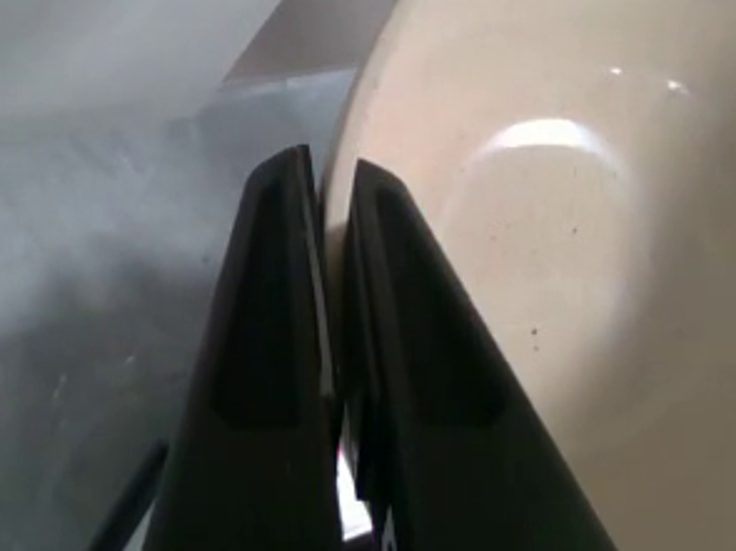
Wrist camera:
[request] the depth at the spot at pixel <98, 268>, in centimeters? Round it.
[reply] Depth: 72 centimeters.
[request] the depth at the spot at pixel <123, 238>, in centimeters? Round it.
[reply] Depth: 73 centimeters.
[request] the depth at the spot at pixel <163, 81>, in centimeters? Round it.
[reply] Depth: 55 centimeters.
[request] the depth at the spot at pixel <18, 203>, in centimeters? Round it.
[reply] Depth: 69 centimeters.
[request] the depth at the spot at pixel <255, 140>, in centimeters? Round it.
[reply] Depth: 79 centimeters.
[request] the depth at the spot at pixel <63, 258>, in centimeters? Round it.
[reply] Depth: 71 centimeters.
